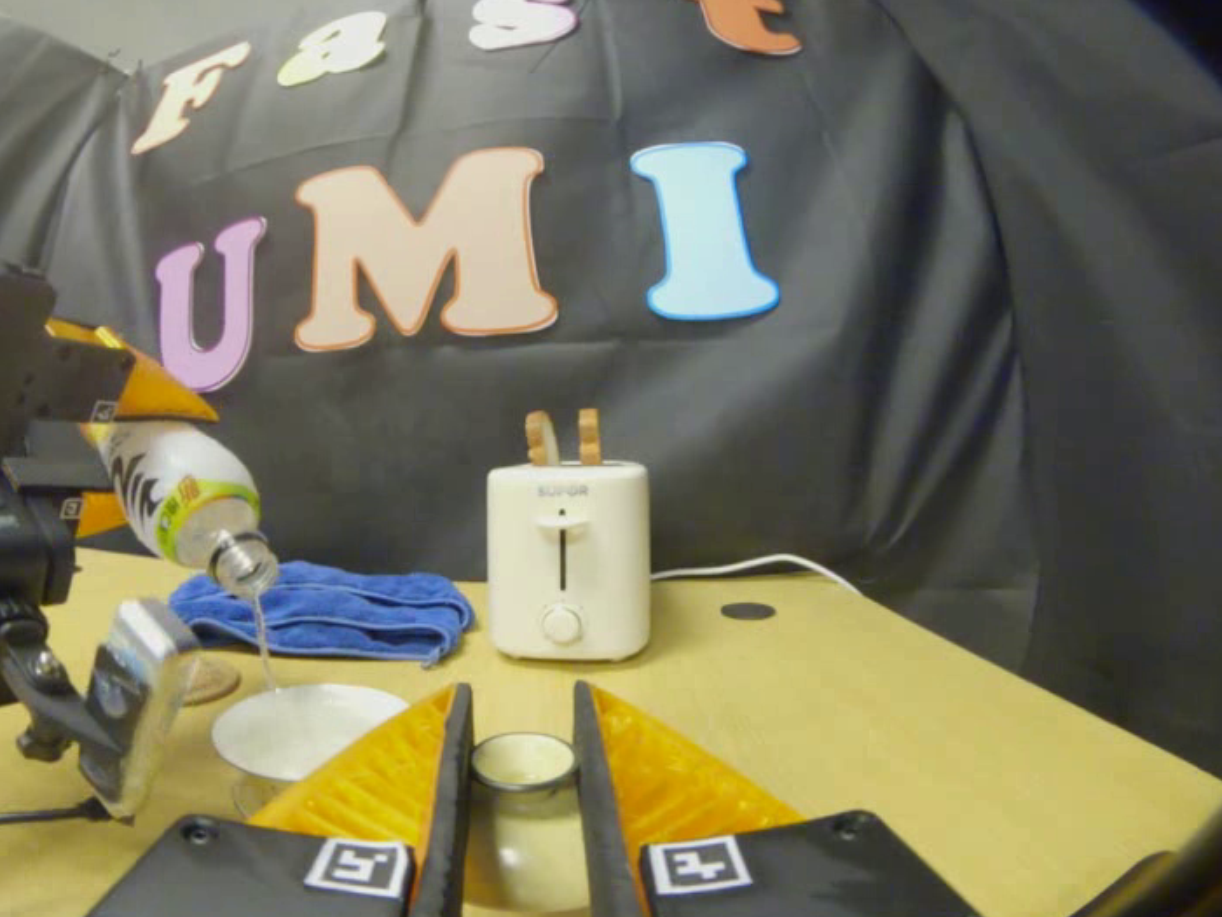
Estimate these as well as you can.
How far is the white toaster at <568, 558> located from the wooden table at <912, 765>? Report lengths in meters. Best guess: 0.298 m.
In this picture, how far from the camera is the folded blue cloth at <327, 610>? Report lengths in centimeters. Approximately 47.2 cm.
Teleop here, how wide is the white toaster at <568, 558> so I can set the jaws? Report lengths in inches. Around 5.1 in, I'd say.
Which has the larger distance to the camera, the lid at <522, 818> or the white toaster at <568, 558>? My answer is the white toaster.
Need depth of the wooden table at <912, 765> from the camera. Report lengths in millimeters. 204 mm.
